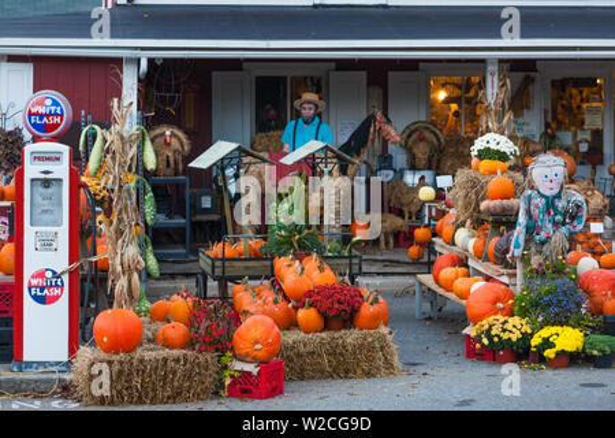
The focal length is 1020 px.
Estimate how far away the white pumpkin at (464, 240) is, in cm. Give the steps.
Edges: (471, 229), (459, 249)
True size ≈ 25.4 cm
Apparent size = √((471 - 459)² + (249 - 229)²) = 23 px
Distance = focal length · true size / apparent size = 1020 · 25.4 / 23 = 1126.4 cm
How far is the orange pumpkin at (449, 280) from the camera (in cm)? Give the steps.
Edges: (437, 275), (469, 275)
True size ≈ 33.9 cm
Apparent size = 469 - 437 = 32 px
Distance = focal length · true size / apparent size = 1020 · 33.9 / 32 = 1080.6 cm
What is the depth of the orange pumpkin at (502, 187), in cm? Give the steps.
Edges: (486, 190), (514, 190)
True size ≈ 29.1 cm
Apparent size = 514 - 486 = 28 px
Distance = focal length · true size / apparent size = 1020 · 29.1 / 28 = 1060.1 cm
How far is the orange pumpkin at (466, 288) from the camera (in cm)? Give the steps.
Edges: (457, 297), (478, 276)
True size ≈ 29.8 cm
Apparent size = √((478 - 457)² + (297 - 276)²) = 30 px
Distance = focal length · true size / apparent size = 1020 · 29.8 / 30 = 1013.2 cm
